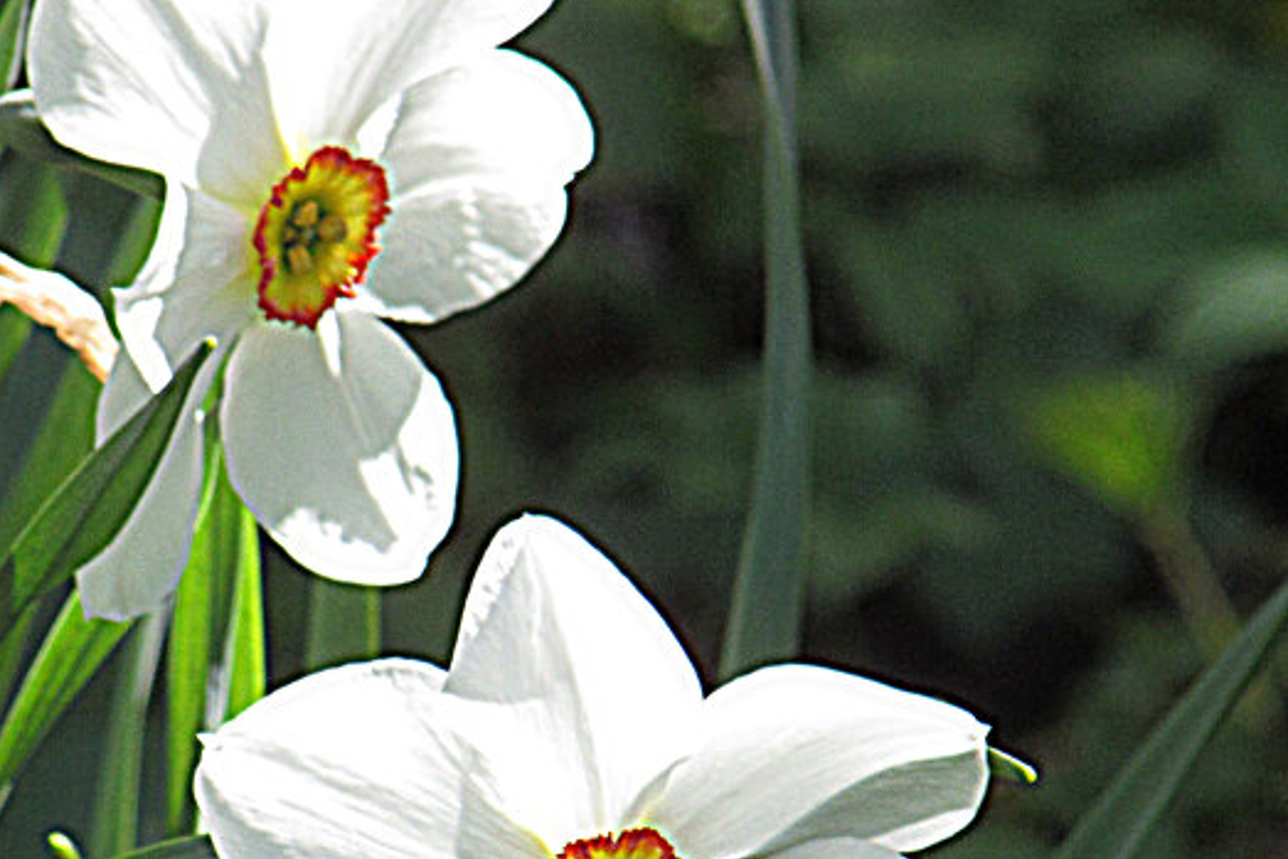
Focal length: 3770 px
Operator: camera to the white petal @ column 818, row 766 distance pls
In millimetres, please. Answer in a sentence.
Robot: The camera is 287 millimetres from the white petal @ column 818, row 766.
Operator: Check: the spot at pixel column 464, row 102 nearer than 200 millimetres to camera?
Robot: No
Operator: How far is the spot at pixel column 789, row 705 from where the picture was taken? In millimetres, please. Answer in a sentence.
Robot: That's 287 millimetres.
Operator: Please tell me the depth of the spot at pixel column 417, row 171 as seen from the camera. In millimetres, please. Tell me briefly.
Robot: Around 310 millimetres.
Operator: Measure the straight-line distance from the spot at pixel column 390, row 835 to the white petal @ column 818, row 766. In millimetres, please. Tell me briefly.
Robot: Around 33 millimetres, point to point.
